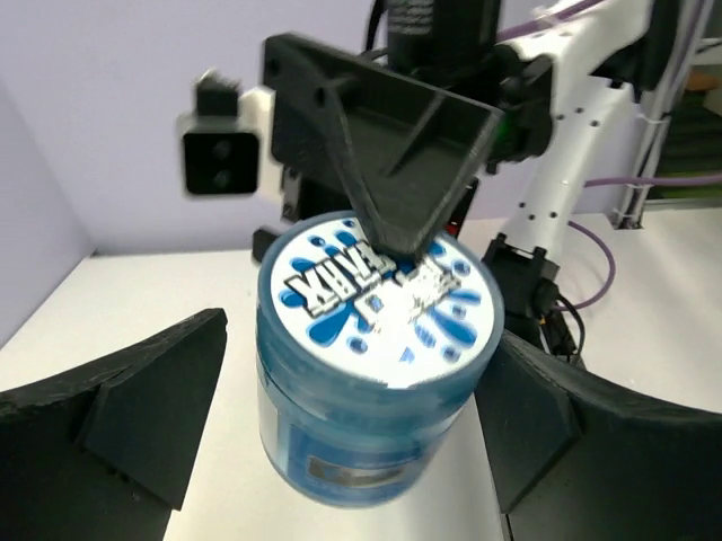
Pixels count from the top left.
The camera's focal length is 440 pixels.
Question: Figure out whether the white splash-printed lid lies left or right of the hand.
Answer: right

